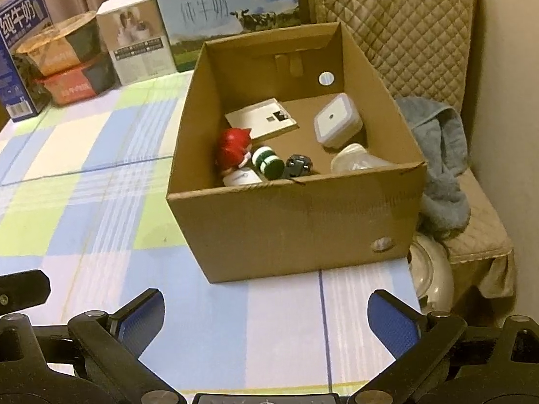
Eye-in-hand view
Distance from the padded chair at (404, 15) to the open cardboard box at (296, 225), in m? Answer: I get 0.698 m.
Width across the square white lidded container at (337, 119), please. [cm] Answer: 6.9 cm, roughly.
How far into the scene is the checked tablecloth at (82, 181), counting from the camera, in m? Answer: Looks like 0.539 m.
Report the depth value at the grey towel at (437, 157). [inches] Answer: 30.8 in from the camera.
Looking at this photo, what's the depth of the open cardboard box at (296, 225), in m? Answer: The depth is 0.310 m.
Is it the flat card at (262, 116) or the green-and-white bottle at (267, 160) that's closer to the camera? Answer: The green-and-white bottle, by the look of it.
